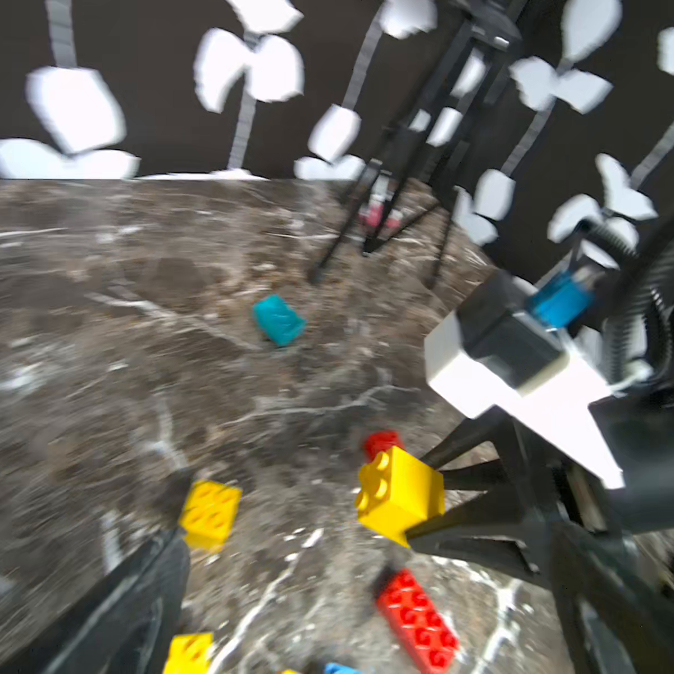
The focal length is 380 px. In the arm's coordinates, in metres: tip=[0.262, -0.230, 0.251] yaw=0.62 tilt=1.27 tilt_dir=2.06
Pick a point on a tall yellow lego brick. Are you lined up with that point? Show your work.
Tall yellow lego brick: at (402, 495)
Where the gripper would land if it went straight down: (226, 653)
Offset right in the picture ≈ 0.058 m
Offset up in the picture ≈ 0.051 m
Picture right, in the arm's axes = (cos(yaw), sin(yaw)) = (cos(0.62), sin(0.62)) = (0.814, 0.581)
Picture up, in the arm's axes = (-sin(yaw), cos(yaw)) = (-0.581, 0.814)
Move = offset right * picture right + offset up * picture up = 0.058 * (0.814, 0.581) + 0.051 * (-0.581, 0.814) = (0.018, 0.075) m
Goal = tip + move = (0.262, -0.230) + (0.018, 0.075) = (0.280, -0.155) m
Length of the move = sqrt(0.018^2 + 0.075^2) = 0.077 m
Lined up (within 0.02 m)? 0.077 >= 0.02, so no
